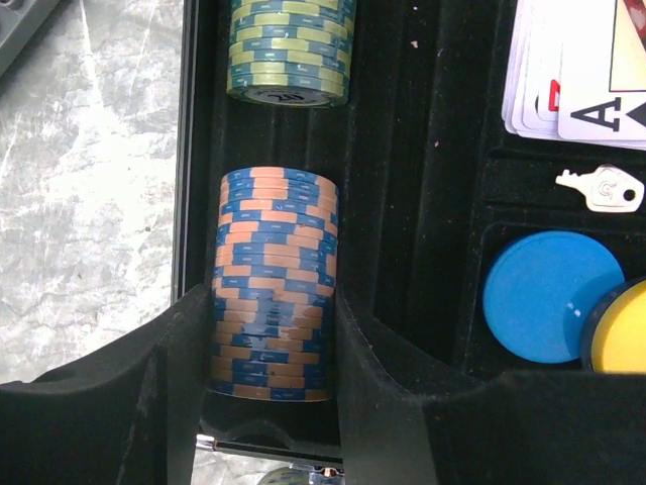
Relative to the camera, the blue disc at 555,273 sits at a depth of 15.6 cm.
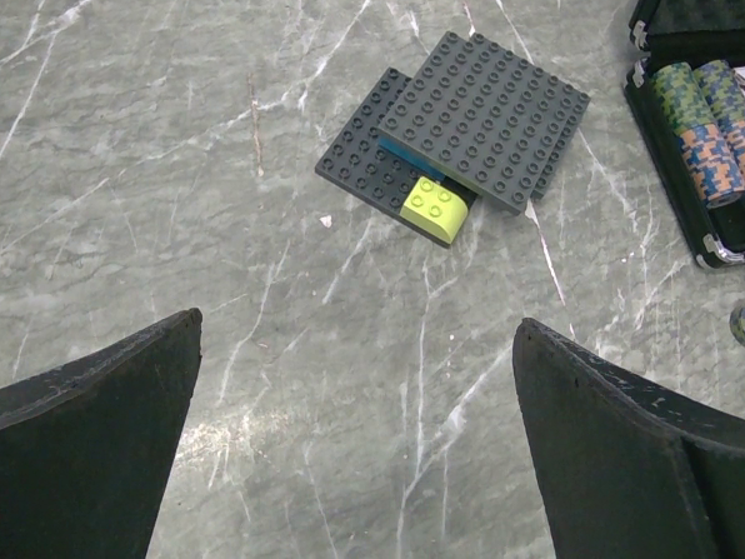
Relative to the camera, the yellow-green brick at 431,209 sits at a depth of 42.2 cm.
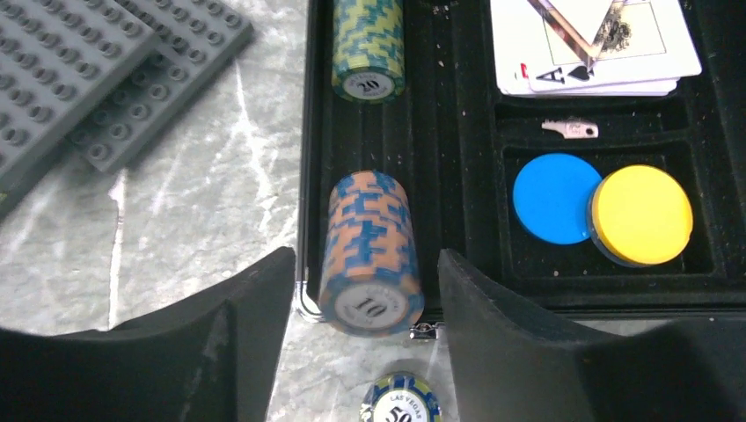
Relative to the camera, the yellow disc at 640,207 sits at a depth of 18.9 cm.
